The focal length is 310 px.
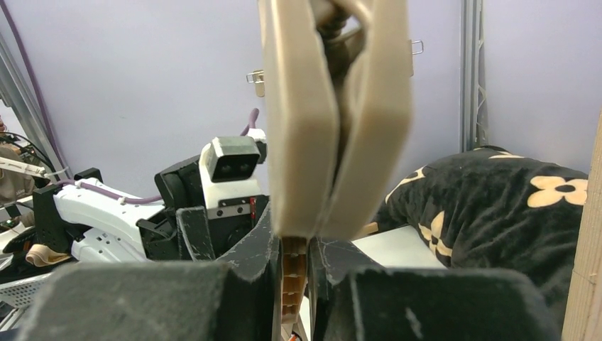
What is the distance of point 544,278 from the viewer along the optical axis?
0.444 meters

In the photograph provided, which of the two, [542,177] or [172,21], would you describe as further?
[172,21]

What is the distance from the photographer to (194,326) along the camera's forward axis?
0.030 m

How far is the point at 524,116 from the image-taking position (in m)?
0.712

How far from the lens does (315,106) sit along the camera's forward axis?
70mm

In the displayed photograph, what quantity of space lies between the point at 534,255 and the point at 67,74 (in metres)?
0.931

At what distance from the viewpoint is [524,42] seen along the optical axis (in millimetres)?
667

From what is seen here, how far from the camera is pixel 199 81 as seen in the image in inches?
27.18

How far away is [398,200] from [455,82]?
0.351 meters

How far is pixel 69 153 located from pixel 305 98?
2.665 ft

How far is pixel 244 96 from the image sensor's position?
717mm

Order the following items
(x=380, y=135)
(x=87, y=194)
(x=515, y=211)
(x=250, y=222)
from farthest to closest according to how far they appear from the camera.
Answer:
(x=515, y=211) > (x=87, y=194) > (x=250, y=222) > (x=380, y=135)

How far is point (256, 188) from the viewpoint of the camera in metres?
0.297

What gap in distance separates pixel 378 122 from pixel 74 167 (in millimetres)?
829

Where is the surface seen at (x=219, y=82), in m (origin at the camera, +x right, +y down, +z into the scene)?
(-0.184, -0.202, 0.699)

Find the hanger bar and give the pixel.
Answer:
(292, 273)

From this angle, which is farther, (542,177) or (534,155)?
(534,155)

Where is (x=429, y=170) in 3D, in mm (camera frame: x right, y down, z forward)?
(313, -2, 734)
